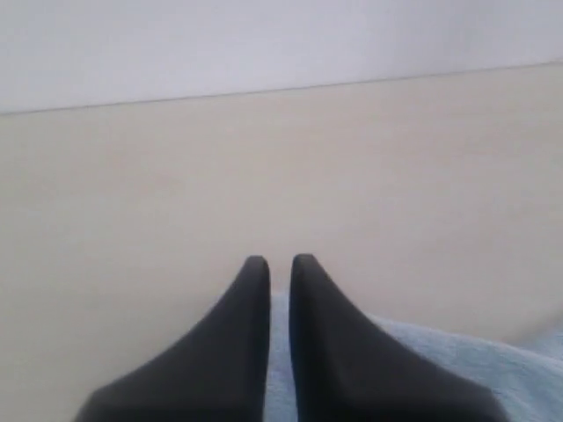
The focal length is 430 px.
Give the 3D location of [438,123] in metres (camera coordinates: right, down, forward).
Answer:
(0.150, -0.064, 0.411)

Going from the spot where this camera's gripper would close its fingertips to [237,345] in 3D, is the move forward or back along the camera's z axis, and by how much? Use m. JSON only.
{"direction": "back", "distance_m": 0.048}

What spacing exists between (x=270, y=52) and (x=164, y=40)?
90 millimetres

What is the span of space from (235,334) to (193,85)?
36.1cm

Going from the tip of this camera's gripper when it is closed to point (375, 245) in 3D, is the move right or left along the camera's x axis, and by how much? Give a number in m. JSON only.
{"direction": "right", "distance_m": 0.072}

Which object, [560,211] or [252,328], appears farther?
[560,211]

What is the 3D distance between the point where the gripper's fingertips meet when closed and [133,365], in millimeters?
210

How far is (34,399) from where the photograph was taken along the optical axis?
27.4 centimetres

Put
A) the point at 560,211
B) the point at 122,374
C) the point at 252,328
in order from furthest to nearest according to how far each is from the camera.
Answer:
the point at 560,211
the point at 122,374
the point at 252,328

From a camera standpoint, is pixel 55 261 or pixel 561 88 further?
pixel 561 88

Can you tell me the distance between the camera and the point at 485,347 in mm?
295

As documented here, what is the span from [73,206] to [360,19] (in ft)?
0.930

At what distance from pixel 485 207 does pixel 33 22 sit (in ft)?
1.264

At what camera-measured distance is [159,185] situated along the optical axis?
14.47 inches

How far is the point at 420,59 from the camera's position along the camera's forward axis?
42.0 cm

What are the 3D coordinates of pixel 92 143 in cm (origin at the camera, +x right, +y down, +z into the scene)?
(-16.9, -4.3, 39.3)

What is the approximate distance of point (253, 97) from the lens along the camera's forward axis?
42.8 centimetres

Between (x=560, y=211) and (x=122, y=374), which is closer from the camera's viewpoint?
(x=122, y=374)

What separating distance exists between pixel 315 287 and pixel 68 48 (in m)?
0.344

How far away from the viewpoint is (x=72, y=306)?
308mm

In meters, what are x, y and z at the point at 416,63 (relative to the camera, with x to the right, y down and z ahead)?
(0.133, -0.124, 0.425)

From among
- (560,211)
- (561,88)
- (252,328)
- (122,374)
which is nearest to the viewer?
(252,328)

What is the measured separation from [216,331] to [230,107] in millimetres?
361

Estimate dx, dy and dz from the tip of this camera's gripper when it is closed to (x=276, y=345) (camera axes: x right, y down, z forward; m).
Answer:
(-0.004, 0.072, 0.173)

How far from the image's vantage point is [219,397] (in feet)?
0.175

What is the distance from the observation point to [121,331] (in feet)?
0.979

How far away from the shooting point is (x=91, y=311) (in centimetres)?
30.6
